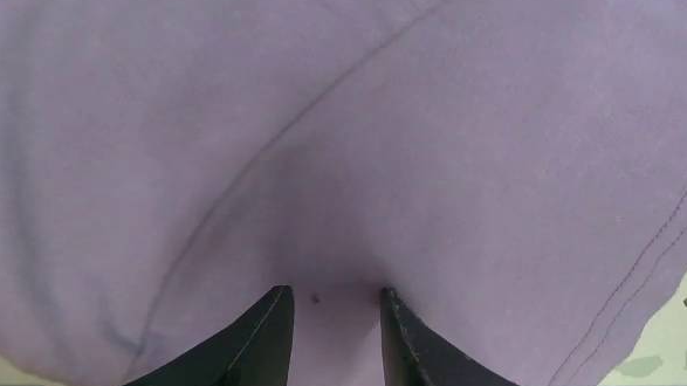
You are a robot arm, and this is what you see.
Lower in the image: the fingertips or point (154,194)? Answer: the fingertips
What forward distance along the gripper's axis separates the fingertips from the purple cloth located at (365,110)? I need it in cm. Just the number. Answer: 2.9
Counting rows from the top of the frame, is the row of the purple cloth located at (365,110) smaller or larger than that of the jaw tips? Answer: smaller
